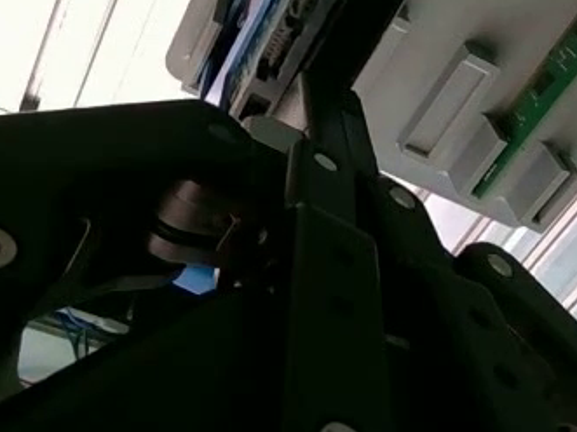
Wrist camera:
What distance is the spot at 93,232 from the camera at? Round it.
Answer:
10cm
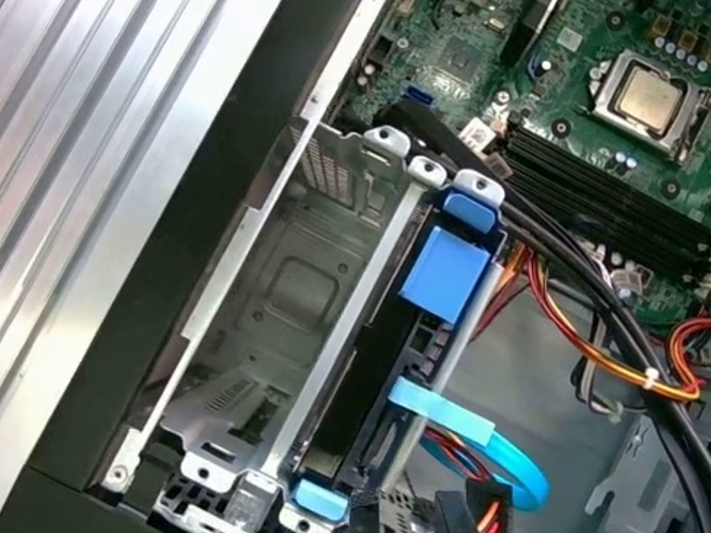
What distance is the spot at 319,287 from the camera at? Round it.
Answer:
34cm
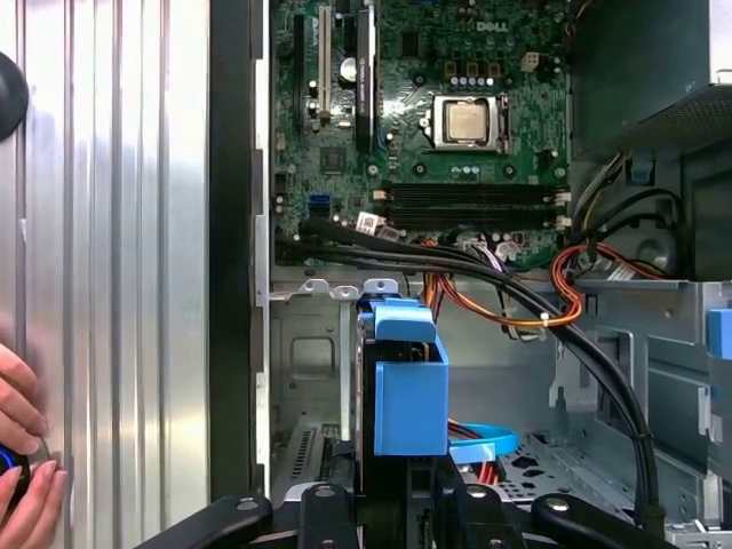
What distance is the spot at 692,370 from the camera at? Round it.
Answer:
24cm
